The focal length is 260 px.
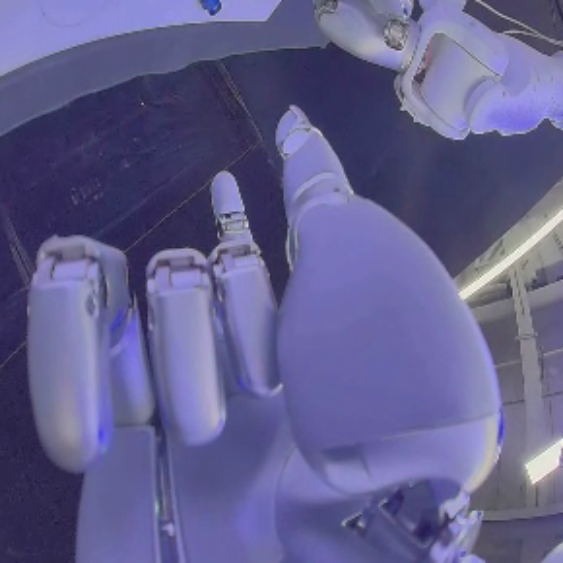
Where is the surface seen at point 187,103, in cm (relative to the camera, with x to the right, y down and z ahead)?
(-31.5, -44.9, 73.4)

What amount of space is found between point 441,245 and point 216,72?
1.15 meters

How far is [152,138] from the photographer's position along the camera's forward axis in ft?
2.27

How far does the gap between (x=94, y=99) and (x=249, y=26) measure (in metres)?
0.55

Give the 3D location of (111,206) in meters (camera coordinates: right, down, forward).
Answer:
(-0.497, -0.156, 0.659)

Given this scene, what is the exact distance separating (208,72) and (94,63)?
698 millimetres

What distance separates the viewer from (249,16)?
0.31m

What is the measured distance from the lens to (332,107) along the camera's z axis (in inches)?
36.49

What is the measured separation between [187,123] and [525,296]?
3.10 meters

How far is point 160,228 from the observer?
2.437ft

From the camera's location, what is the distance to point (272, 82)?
0.87 metres

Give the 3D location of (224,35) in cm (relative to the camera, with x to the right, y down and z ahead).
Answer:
(-9.4, -29.5, 32.0)

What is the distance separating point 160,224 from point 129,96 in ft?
1.09

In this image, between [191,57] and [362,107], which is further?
[362,107]

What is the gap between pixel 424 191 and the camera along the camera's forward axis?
3.317 ft

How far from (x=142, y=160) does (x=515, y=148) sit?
1503 millimetres

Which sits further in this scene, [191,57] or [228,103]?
[228,103]

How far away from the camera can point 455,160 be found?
0.92 m

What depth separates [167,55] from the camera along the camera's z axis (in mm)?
274

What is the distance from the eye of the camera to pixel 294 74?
87.5 cm

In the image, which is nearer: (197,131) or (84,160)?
(84,160)

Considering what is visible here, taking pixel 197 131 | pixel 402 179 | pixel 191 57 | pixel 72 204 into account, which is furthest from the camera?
pixel 402 179

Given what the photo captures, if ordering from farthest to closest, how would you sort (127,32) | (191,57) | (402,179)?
(402,179), (191,57), (127,32)
